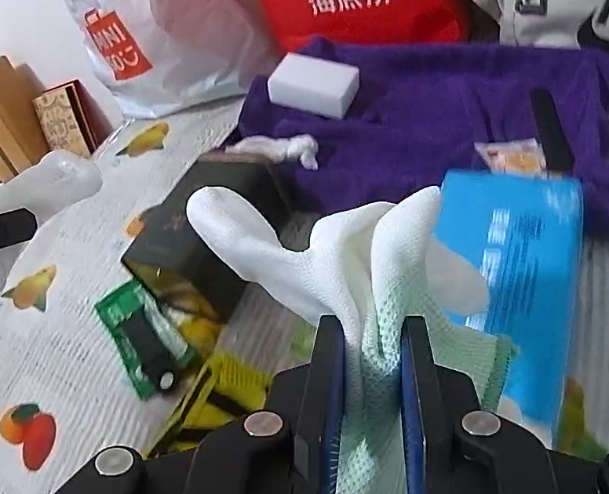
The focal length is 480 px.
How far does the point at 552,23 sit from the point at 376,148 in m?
0.211

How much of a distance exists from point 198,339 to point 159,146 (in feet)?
1.027

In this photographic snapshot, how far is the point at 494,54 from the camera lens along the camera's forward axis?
1.384ft

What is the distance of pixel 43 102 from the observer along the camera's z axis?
0.936 metres

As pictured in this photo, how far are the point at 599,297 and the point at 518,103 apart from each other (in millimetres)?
218

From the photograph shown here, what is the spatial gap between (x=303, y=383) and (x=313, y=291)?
0.044m

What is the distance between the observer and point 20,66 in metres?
0.930

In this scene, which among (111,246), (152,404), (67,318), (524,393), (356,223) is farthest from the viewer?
(111,246)

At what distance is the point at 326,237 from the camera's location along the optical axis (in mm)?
138

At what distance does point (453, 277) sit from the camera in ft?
0.436

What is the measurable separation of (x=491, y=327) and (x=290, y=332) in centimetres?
15.4

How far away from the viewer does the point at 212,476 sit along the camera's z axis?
6.6 cm

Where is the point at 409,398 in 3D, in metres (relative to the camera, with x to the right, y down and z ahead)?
(0.019, 0.029, 0.087)

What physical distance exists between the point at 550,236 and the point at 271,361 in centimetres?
19.3

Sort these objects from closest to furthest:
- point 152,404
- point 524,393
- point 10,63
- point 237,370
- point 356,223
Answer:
1. point 356,223
2. point 524,393
3. point 237,370
4. point 152,404
5. point 10,63

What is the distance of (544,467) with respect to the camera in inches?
2.39

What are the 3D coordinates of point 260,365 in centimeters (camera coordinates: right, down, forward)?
(-3.1, 7.9, 31.9)

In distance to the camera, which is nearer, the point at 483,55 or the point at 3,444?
the point at 3,444

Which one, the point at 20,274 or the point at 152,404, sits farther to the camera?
the point at 20,274

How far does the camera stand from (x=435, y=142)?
15.40 inches

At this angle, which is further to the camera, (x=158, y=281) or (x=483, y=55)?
(x=483, y=55)

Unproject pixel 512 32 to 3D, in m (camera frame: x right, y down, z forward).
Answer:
(0.201, -0.212, 0.411)

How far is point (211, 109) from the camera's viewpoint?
59.8cm
